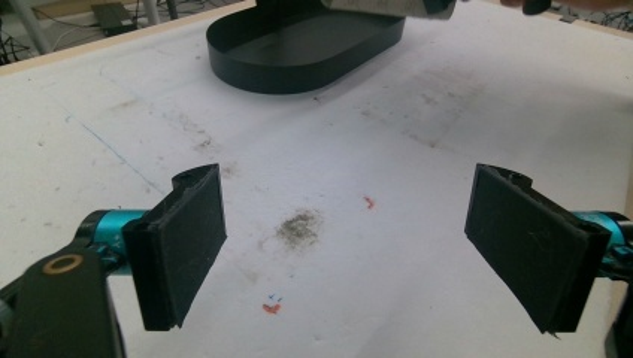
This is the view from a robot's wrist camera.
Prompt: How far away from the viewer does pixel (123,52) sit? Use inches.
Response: It's about 14.5 inches away.

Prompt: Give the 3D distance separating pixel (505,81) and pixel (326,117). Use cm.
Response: That's roughly 23.9 centimeters.

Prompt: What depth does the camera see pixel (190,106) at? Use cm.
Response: Roughly 29.9 centimeters.

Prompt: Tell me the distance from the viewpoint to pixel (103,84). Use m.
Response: Its depth is about 0.318 meters.

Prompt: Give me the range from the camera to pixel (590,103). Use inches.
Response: About 14.0 inches from the camera.

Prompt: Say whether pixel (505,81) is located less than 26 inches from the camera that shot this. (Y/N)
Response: Y

